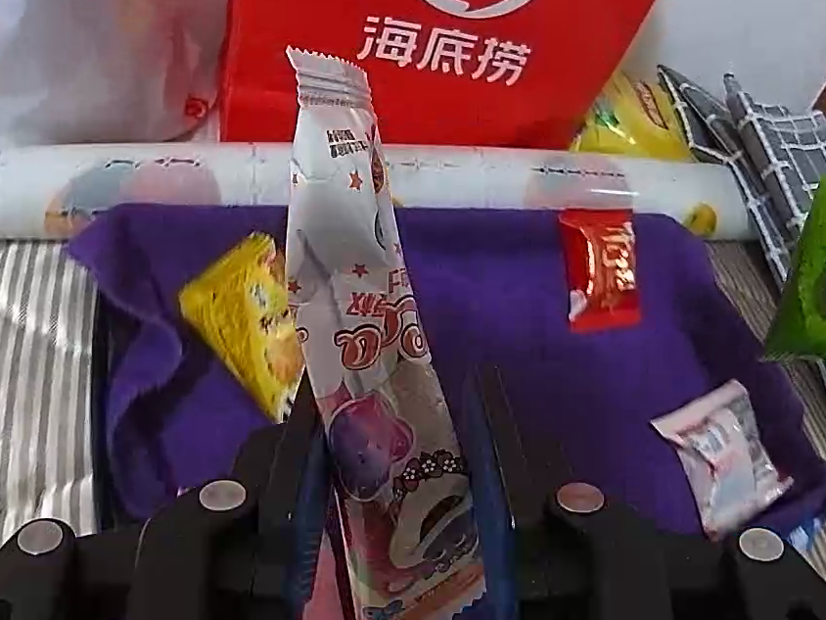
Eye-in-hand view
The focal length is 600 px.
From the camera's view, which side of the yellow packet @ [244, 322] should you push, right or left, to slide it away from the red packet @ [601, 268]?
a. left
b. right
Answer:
b. right
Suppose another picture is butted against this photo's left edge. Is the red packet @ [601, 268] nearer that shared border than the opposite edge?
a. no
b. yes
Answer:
a. no
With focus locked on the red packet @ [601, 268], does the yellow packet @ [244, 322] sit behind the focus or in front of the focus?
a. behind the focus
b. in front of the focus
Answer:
b. in front of the focus
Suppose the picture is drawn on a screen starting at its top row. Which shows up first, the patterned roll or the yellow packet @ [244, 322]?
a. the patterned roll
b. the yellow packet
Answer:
a. the patterned roll
